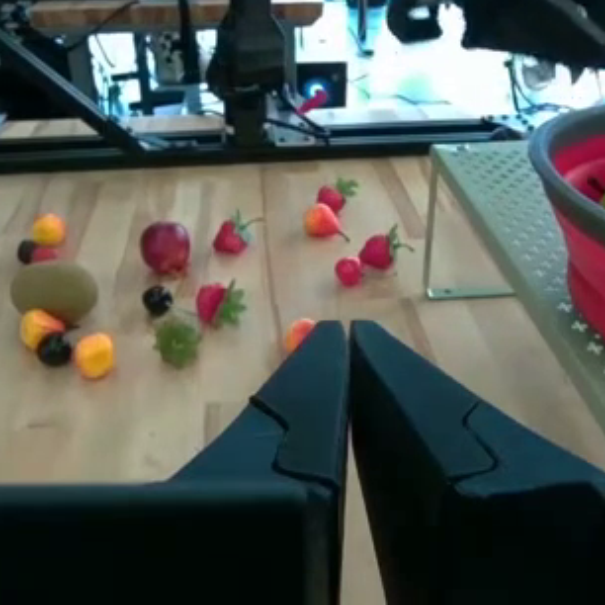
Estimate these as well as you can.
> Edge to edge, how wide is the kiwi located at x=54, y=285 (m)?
About 0.042 m.
